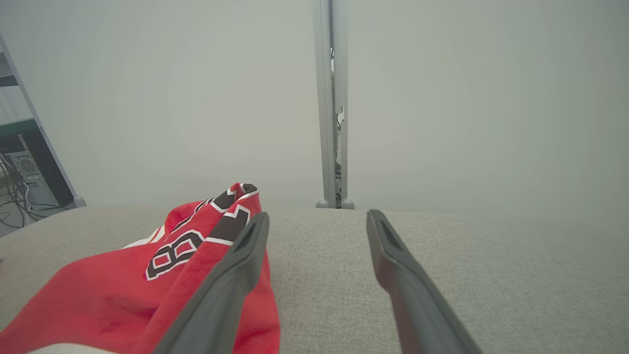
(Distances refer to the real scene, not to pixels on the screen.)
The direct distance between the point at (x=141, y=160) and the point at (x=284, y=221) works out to 65.9 cm.
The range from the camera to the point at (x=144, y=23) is 59.3 cm.
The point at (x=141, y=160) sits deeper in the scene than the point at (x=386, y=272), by 69.5 cm.
